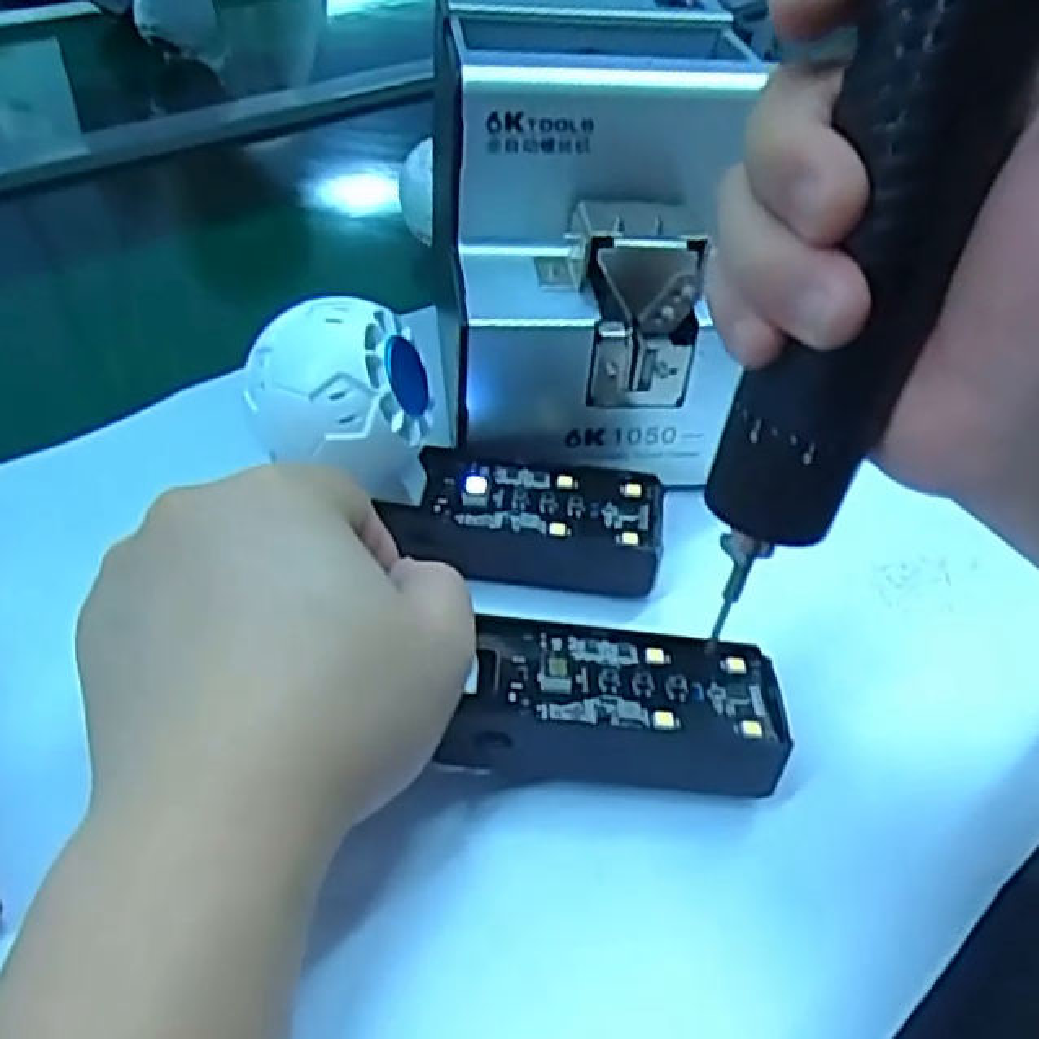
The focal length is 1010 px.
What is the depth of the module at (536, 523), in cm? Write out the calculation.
Edge pixels: (375, 504), (661, 539)
True span ≈ 10.5 cm
Apparent span = √((661 - 375)² + (539 - 504)²) = 288 px
Depth = focal length × true span / apparent span = 1010 × 10.5 / 288 = 36.8 cm
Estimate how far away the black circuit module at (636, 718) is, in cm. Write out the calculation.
Edge pixels: (457, 709), (792, 740)
True span ≈ 10.1 cm
Apparent span = √((792 - 457)² + (740 - 709)²) = 336 px
Depth = focal length × true span / apparent span = 1010 × 10.1 / 336 = 30.4 cm
